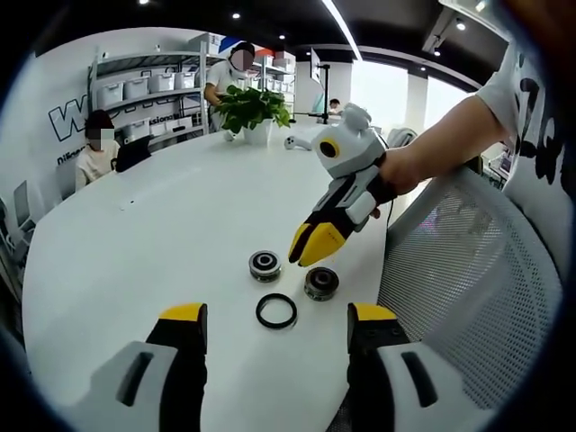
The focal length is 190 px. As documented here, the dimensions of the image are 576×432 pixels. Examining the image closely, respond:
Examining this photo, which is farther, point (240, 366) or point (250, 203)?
point (250, 203)

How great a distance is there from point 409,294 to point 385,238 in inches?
5.28

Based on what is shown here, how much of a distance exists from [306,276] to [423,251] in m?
0.183

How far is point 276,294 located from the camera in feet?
0.708

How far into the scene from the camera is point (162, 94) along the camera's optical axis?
4.715 ft

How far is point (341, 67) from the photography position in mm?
3683

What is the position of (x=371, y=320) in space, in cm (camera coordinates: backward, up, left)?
(-8.2, -5.3, -4.4)

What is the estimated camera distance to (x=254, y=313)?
0.198 m

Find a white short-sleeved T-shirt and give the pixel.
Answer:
[530, 109]

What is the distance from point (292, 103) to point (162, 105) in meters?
2.823

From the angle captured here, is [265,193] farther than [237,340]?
Yes

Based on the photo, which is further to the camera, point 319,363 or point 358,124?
point 358,124

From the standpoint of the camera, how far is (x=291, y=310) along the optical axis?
204 mm

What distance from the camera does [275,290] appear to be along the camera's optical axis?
0.746 feet

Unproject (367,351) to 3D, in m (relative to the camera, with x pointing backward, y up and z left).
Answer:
(-0.061, -0.056, -0.034)

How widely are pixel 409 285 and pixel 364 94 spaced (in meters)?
5.197

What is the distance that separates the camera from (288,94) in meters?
3.557

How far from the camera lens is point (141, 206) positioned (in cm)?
39.3
